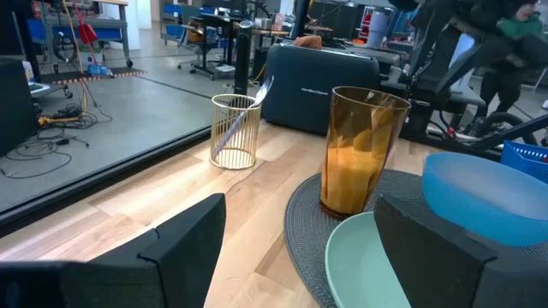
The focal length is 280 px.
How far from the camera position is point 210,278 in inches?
3.54

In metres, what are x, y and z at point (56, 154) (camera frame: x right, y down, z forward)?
(-1.697, -0.018, 2.113)

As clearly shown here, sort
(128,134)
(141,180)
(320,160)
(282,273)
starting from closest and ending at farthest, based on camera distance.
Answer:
(282,273) → (141,180) → (320,160) → (128,134)

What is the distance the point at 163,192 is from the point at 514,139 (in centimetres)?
73.0

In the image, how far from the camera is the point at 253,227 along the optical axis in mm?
334

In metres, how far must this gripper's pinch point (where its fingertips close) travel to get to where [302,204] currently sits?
0.28

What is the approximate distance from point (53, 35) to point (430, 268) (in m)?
4.26

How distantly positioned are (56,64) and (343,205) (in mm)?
4211

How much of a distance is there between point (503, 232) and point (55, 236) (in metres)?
0.49

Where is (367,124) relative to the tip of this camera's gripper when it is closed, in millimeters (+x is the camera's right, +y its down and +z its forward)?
(90, -55, 195)

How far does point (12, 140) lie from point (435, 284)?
9.267 feet

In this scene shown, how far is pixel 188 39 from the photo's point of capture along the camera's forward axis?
4.84 m

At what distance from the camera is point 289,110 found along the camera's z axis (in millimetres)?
630

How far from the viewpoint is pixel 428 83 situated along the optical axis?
24.31 inches

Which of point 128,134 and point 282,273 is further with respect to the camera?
point 128,134

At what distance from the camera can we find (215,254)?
0.09 meters

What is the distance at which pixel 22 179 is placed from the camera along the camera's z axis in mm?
1801

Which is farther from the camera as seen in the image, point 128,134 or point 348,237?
point 128,134

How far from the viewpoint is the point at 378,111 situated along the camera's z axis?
29.6cm

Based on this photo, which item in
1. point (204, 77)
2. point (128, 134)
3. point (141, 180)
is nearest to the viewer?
point (141, 180)

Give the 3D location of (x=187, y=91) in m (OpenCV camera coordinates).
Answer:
(-1.301, -0.946, 4.037)

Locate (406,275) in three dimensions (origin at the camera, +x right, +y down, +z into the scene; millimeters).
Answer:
(40, 37, 85)

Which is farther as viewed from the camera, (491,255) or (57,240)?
(57,240)

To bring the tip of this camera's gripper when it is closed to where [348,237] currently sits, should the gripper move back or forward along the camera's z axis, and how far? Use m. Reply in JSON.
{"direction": "forward", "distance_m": 0.196}

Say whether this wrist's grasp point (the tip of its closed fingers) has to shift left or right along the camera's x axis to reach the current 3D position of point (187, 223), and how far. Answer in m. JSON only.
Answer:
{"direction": "left", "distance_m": 0.035}

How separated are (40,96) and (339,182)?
3719mm

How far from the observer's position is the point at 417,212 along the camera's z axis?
0.09 m
